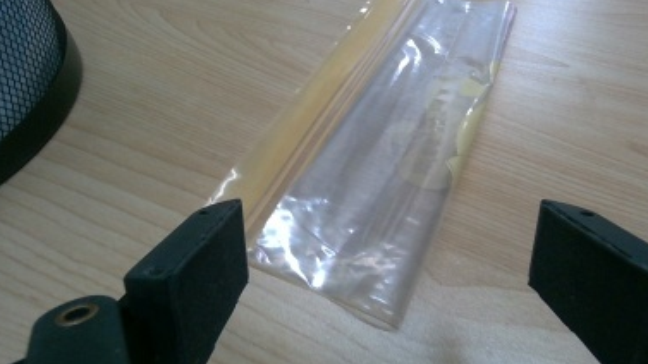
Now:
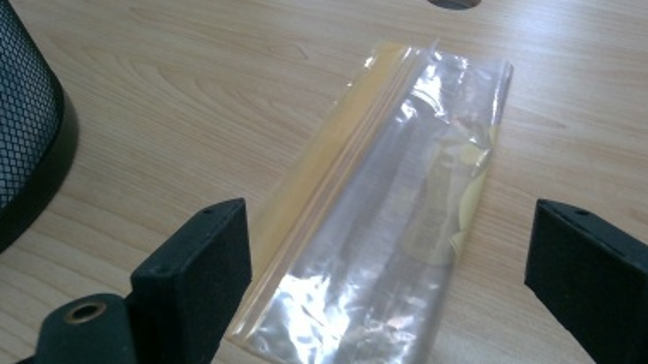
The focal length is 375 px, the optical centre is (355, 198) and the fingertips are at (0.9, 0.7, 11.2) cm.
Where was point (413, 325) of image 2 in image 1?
[408, 243]
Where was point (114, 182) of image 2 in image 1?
[117, 115]
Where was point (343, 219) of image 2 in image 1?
[341, 147]
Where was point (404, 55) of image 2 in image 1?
out of view
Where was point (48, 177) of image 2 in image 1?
[52, 110]
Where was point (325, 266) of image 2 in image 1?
[324, 190]
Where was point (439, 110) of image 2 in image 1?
[439, 50]
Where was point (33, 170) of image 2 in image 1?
[34, 103]
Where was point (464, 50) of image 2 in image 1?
out of view
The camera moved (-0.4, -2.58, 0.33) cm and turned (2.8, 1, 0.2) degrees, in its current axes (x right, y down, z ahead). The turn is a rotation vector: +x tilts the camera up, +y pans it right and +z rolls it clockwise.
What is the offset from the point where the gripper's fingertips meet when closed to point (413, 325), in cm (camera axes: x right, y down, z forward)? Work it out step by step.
Match in image 1: (408, 243)
Lens distortion: small
Without the rotation = (408, 243) rotated by (-2.8, -1, -0.2) degrees = (402, 261)
Shift in y = 261 - 325 = -64 px
Pixels from centre = 261 - 198 = 63 px
Depth = (focal length × move down - pixels from centre × move ahead) / shift = (375 × (-2.58) - 63 × 0.33) / (-64) = (-967.5 - 20.79) / (-64) = -988.29 / (-64) = 15.4 cm
Right of the camera = (x - centre x) × depth / focal length = (413 - 355) × 15.4 / 375 = 2.4 cm
Down from the camera = (y - centre y) × depth / focal length = (325 - 198) × 15.4 / 375 = 5.2 cm
Offset = (right, down, depth) - fingertips = (2.4, 5.2, 15.4) - (0.9, 0.7, 11.2) = (1.5, 4.5, 4.2) cm
Between the fingers? no
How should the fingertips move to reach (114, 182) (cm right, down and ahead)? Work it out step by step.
Match in image 1: (117, 115)
Lens distortion: small
Without the rotation = (117, 115) rotated by (-2.8, -1, -0.2) degrees = (110, 134)
Shift in y = 134 - 182 = -48 px
Pixels from centre = 134 - 198 = -64 px
Depth = (focal length × move down - pixels from centre × move ahead) / shift = (375 × (-2.58) - (-64) × 0.33) / (-48) = (-967.5 - (-21.12)) / (-48) = -946.38 / (-48) = 19.7 cm
Right of the camera = (x - centre x) × depth / focal length = (114 - 355) × 19.7 / 375 = -12.7 cm
Down from the camera = (y - centre y) × depth / focal length = (182 - 198) × 19.7 / 375 = -0.8 cm
Offset = (right, down, depth) - fingertips = (-12.7, -0.8, 19.7) - (0.9, 0.7, 11.2) = (-13.6, -1.5, 8.5) cm
Between the fingers? no
